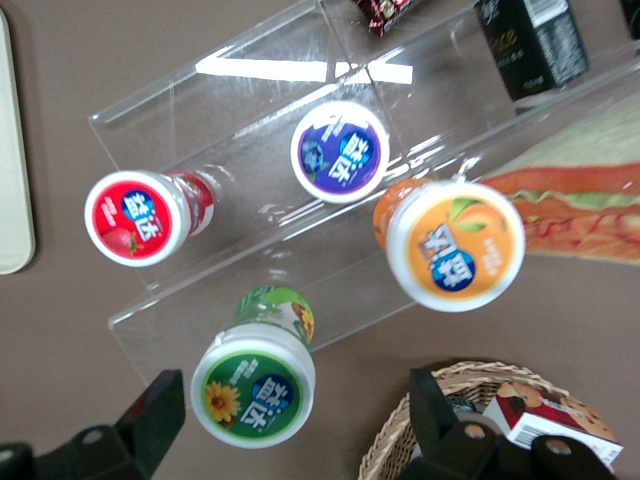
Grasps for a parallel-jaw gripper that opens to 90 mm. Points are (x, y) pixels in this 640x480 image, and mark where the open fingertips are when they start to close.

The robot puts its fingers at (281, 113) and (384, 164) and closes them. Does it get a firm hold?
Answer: No

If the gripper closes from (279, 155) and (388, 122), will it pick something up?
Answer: Yes

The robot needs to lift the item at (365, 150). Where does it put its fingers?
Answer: [[296, 211], [388, 100]]

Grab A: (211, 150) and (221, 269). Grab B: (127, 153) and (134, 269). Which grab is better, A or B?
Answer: B

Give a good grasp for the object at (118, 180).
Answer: [[135, 154], [175, 270]]

